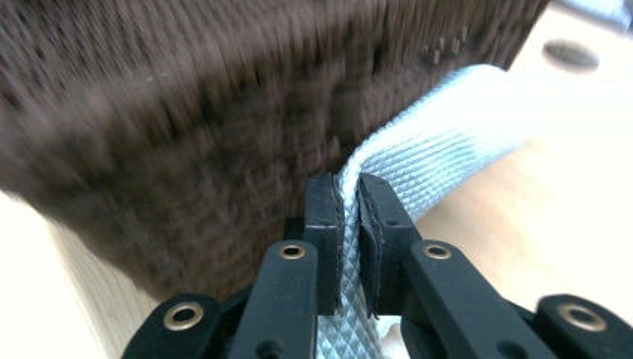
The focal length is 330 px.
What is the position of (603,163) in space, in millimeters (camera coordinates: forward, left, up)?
(236, -211, 11)

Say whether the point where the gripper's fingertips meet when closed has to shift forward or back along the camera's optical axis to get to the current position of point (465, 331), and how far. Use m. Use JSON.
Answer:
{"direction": "back", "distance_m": 0.064}

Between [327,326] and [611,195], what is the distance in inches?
9.46

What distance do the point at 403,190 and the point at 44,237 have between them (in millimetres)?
194

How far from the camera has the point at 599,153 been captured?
24.3cm

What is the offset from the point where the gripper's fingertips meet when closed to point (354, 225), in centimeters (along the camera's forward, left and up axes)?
(-2.0, -0.2, -0.7)

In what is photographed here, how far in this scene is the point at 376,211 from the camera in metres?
0.081

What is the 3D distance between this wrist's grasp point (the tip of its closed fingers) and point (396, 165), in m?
0.029

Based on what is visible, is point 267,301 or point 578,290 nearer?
point 267,301

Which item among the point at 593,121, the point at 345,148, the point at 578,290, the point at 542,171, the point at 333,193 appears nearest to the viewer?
the point at 333,193

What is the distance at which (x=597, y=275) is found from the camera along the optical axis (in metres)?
0.182

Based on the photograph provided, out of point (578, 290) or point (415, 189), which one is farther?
point (578, 290)

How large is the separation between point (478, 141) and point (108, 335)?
0.644 feet

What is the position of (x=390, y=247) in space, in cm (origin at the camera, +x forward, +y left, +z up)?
(7.4, -1.7, -1.6)

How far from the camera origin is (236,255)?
0.134 meters

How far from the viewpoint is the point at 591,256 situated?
0.189 m

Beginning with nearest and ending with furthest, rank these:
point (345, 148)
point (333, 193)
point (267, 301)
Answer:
1. point (267, 301)
2. point (333, 193)
3. point (345, 148)

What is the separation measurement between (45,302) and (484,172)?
267 millimetres

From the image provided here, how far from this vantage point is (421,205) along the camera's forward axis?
0.140 meters

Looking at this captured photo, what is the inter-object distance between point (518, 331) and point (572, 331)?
10 millimetres

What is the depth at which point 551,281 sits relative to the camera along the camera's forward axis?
17.8cm

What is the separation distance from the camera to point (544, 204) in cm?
21.1

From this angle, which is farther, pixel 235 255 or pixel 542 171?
pixel 542 171

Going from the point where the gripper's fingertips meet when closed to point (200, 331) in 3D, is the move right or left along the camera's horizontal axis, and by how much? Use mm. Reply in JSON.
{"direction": "left", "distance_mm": 28}

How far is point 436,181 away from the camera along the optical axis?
0.469 feet

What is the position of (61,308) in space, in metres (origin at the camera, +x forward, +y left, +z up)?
(0.157, 0.124, -0.063)

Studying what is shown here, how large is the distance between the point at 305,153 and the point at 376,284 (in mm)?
51
